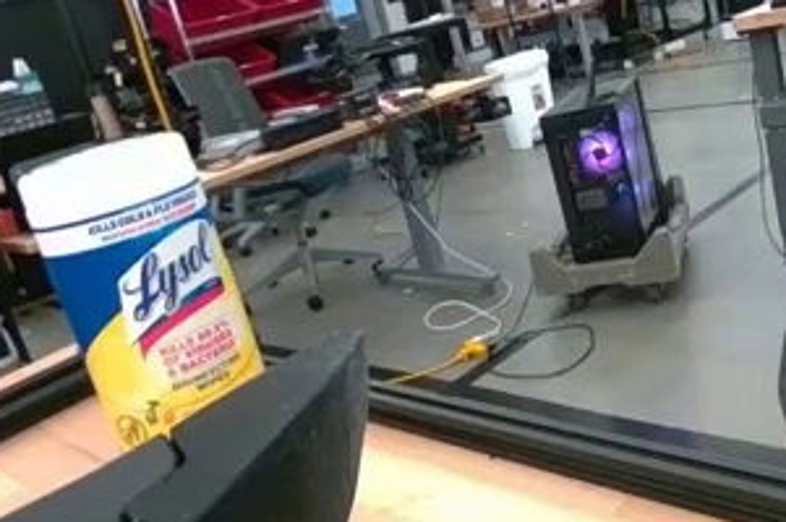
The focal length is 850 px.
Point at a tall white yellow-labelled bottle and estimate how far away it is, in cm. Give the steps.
Location: (116, 207)
Endpoints: (65, 313), (222, 256)
Span in pixels = sqrt((222 - 65)^2 + (313 - 256)^2) = 167 px
Actual span ≈ 9.9 cm
Distance = focal length * actual span / span in pixels = 850 * 9.9 / 167 = 50.4 cm
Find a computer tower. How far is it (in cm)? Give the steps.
Location: (599, 142)
Endpoints: (590, 106), (625, 256)
Span in pixels = sqrt((625 - 590)^2 + (256 - 106)^2) = 154 px
Actual span ≈ 47.0 cm
Distance = focal length * actual span / span in pixels = 850 * 47.0 / 154 = 259.4 cm
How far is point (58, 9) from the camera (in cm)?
444.0
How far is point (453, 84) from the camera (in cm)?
293.4
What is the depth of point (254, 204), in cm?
352.3
